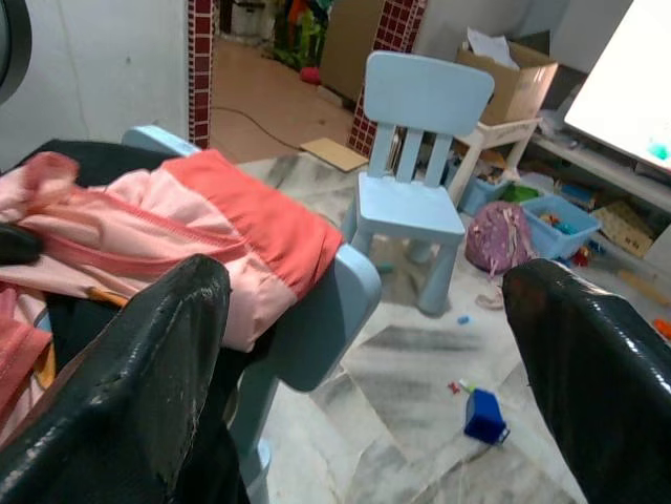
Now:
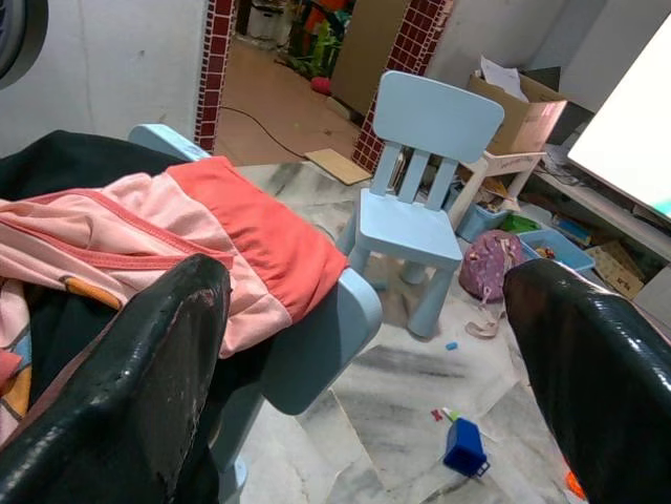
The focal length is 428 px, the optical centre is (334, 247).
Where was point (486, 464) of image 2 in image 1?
[507, 430]
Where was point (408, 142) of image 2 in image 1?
[400, 121]
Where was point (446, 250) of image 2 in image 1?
[448, 225]
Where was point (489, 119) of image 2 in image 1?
[479, 90]
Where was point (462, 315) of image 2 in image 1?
[471, 289]
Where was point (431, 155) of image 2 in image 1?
[425, 133]
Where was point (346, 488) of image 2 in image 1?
[371, 465]
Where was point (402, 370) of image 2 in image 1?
[415, 347]
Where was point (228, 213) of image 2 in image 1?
[225, 200]
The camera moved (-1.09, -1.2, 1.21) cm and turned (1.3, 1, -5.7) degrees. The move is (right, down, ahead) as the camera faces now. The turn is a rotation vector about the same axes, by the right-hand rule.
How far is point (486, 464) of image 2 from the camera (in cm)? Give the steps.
Match in image 1: (507, 430)
Lens distortion: small
Corrected for the turn = (507, 430) rotated by (-1.3, -1, 5.7) degrees = (481, 456)
Disparity in y = 456 − 464 = -8 px, too small to triangulate
Depth ≈ 101.9 cm
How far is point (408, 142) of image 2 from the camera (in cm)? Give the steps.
Match in image 1: (400, 121)
Lens distortion: small
Corrected for the turn = (400, 121) rotated by (-1.3, -1, 5.7) degrees = (404, 139)
Disparity in x = 404 − 408 = -4 px, too small to triangulate
Depth ≈ 129.1 cm
